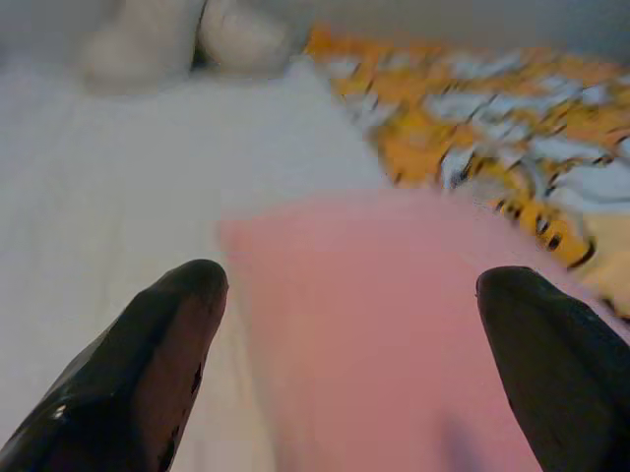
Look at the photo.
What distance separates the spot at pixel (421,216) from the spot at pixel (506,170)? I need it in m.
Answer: 0.334 m
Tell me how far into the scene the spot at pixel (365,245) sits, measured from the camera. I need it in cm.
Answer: 28.9 cm
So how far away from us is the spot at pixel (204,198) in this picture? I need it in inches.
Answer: 21.6 in
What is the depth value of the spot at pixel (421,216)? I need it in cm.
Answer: 31.5 cm
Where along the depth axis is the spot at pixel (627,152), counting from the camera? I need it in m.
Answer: 0.635 m
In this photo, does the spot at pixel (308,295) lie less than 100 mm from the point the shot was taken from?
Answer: No
